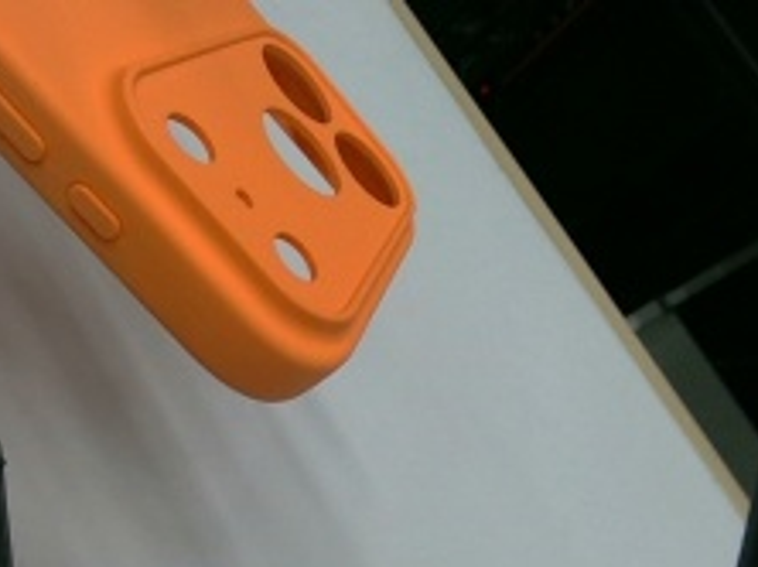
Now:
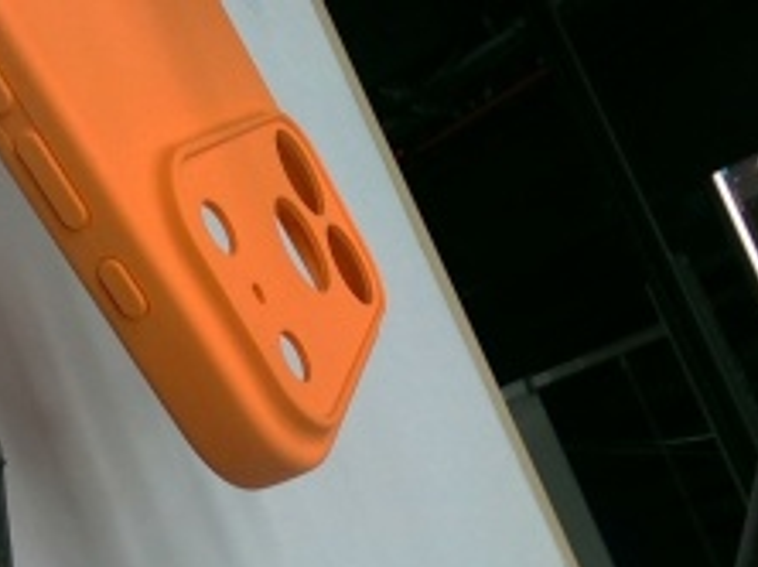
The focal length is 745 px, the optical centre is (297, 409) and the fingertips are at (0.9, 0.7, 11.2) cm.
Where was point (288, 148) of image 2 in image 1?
[280, 62]
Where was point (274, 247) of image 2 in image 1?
[265, 155]
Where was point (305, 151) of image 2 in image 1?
[303, 64]
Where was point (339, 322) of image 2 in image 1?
[355, 224]
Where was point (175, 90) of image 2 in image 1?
[130, 14]
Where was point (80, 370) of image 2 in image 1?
[142, 336]
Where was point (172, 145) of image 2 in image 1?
[127, 64]
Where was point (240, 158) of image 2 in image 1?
[217, 73]
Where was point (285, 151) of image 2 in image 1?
[276, 65]
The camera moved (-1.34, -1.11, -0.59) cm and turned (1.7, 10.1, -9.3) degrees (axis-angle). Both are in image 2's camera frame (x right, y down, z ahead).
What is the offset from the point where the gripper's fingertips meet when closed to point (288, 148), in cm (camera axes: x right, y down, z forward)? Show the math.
Same point in image 1: (280, 62)
Lens distortion: small
Without the rotation = (280, 62) rotated by (-1.7, -10.1, 9.3) degrees = (204, 75)
Parallax in x = 204 - 288 = -84 px
Pixels from centre = 204 - 297 = -93 px
Depth = (focal length * move right - pixels from centre * move ahead) / parallax = (745 * (-1.34) - (-93) * (-0.59)) / (-84) = (-998.3 - 54.87) / (-84) = -1053.17 / (-84) = 12.5 cm
Right of the camera = (x - centre x) * depth / focal length = (288 - 297) * 12.5 / 745 = -0.2 cm
Down from the camera = (y - centre y) * depth / focal length = (148 - 409) * 12.5 / 745 = -4.4 cm
From the fingertips = (right, down, depth) - fingertips = (-0.2, -4.4, 12.5) - (0.9, 0.7, 11.2) = (-1.1, -5.1, 1.3) cm
Between the fingers? no
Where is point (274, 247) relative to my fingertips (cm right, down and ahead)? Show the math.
Same point in image 1: (265, 155)
Lens distortion: small
Without the rotation = (265, 155) rotated by (-1.7, -10.1, 9.3) degrees = (173, 162)
Parallax in x = 173 - 274 = -101 px
Pixels from centre = 173 - 297 = -124 px
Depth = (focal length * move right - pixels from centre * move ahead) / parallax = (745 * (-1.34) - (-124) * (-0.59)) / (-101) = (-998.3 - 73.16) / (-101) = -1071.46 / (-101) = 10.6 cm
Right of the camera = (x - centre x) * depth / focal length = (274 - 297) * 10.6 / 745 = -0.3 cm
Down from the camera = (y - centre y) * depth / focal length = (247 - 409) * 10.6 / 745 = -2.3 cm
From the fingertips = (right, down, depth) - fingertips = (-0.3, -2.3, 10.6) - (0.9, 0.7, 11.2) = (-1.2, -3.0, -0.6) cm
Between the fingers? no
